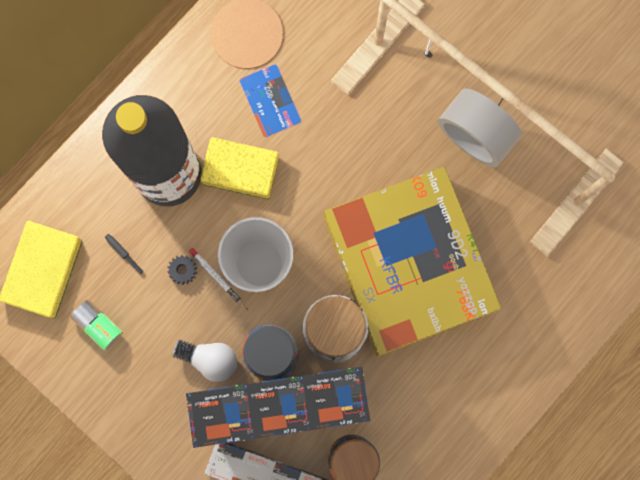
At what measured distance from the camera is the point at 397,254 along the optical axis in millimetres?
1461

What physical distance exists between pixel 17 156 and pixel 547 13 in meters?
1.038

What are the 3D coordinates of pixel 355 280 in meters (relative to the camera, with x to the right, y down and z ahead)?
(0.044, 0.050, 1.457)

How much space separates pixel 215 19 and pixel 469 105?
37.0 cm

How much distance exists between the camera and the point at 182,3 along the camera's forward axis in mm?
2196

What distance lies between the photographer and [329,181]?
5.042ft

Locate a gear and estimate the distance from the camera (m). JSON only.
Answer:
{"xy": [179, 263], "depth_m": 1.505}

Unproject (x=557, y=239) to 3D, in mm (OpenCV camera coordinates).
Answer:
(305, -1, 1515)

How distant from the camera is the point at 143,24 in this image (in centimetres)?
217.6

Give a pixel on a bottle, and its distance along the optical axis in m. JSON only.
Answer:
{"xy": [152, 150], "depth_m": 1.278}

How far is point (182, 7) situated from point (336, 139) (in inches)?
30.29

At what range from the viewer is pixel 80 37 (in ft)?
6.486

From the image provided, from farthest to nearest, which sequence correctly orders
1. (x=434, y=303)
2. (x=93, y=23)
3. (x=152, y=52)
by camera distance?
(x=93, y=23), (x=152, y=52), (x=434, y=303)

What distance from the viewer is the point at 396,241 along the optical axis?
4.802ft

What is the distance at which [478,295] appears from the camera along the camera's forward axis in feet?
4.772

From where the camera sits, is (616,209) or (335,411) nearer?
(335,411)

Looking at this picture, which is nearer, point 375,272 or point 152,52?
point 375,272

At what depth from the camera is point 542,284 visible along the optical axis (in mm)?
1519

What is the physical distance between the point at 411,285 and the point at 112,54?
3.101 feet
